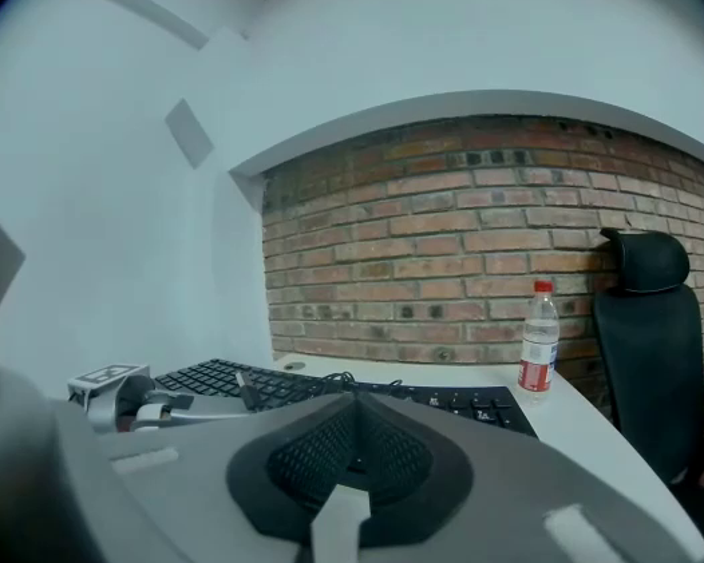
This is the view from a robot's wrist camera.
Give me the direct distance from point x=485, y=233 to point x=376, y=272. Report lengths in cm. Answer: 29.6 centimeters
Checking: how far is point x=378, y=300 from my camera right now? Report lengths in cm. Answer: 54.5 centimeters
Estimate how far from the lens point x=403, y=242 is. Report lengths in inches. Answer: 20.4 inches
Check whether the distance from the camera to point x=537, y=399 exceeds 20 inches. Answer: nope
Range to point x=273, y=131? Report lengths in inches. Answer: 19.4 inches
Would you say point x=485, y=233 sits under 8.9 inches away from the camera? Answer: nope
